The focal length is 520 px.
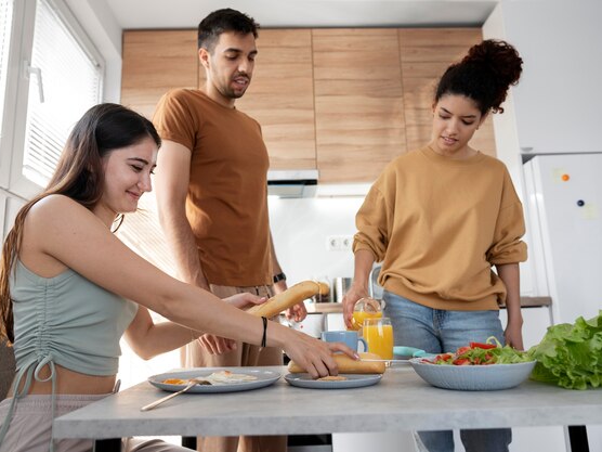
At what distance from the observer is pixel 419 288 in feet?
4.51

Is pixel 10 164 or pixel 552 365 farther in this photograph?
pixel 10 164

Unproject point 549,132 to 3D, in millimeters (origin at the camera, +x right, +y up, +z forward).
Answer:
(1389, 521, 2939)

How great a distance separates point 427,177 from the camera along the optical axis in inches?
59.2

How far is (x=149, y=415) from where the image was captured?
0.60m

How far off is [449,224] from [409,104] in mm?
1973

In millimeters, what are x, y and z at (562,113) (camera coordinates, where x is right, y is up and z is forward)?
(1478, 637, 2975)

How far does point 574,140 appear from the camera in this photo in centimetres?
293

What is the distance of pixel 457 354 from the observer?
825mm

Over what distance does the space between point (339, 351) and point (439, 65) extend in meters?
2.83

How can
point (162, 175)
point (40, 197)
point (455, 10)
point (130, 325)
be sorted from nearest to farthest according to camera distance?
point (40, 197), point (130, 325), point (162, 175), point (455, 10)

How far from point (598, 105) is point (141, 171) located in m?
2.84

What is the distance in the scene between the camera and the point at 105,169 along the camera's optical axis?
106cm

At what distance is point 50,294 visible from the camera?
0.89m

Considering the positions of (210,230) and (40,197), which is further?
(210,230)

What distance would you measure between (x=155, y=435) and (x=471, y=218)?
1.10 m

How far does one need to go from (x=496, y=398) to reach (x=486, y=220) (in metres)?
0.87

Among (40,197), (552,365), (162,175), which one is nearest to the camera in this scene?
(552,365)

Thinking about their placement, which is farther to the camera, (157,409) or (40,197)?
(40,197)

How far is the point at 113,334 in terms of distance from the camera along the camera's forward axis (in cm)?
95

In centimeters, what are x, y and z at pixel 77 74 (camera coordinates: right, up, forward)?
(-122, 83, 281)

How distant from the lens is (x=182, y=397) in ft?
2.39

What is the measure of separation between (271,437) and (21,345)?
2.39ft
